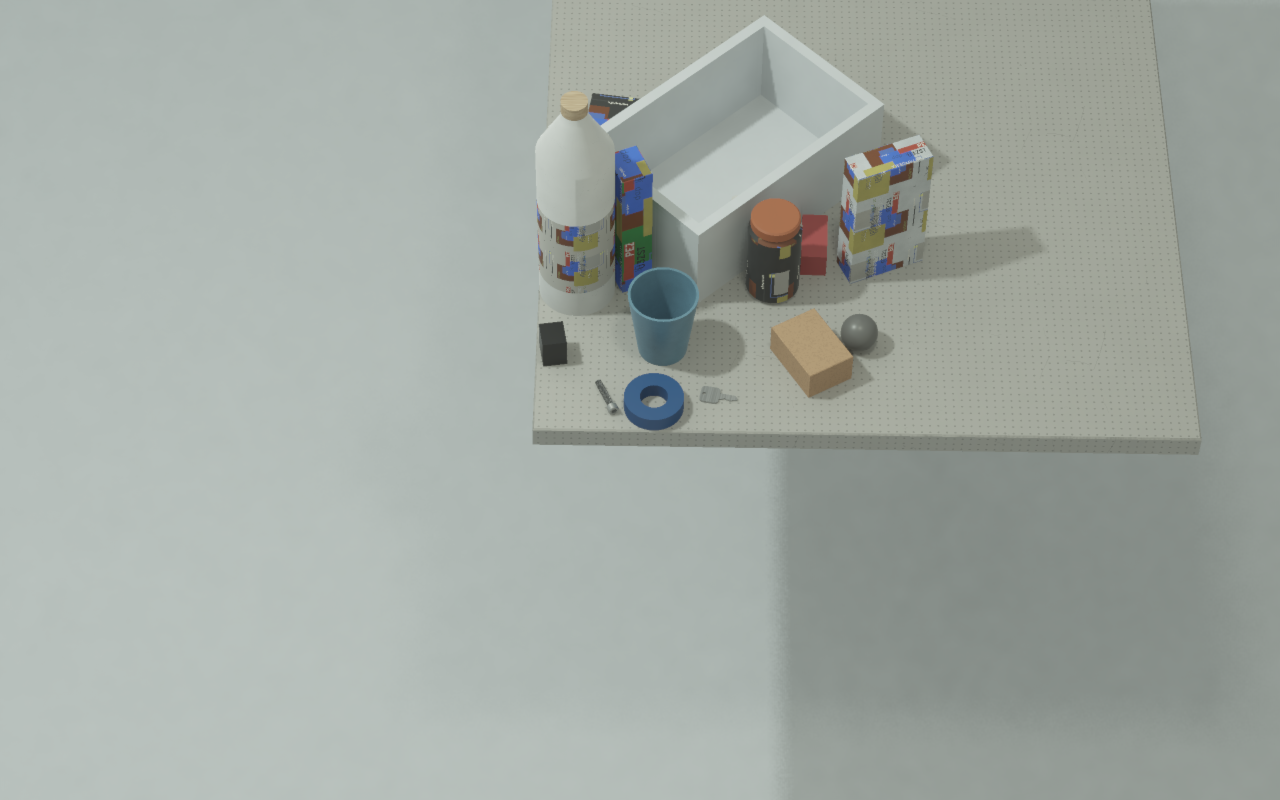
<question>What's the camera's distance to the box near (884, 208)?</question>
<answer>approximately 12.1 feet</answer>
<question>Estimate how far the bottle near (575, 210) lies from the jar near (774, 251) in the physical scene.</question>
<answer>approximately 0.8 feet</answer>
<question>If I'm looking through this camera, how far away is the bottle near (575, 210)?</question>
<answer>approximately 11.8 feet</answer>
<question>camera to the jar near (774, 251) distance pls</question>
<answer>approximately 12.0 feet</answer>
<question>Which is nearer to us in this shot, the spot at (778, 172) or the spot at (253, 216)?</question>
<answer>the spot at (778, 172)</answer>
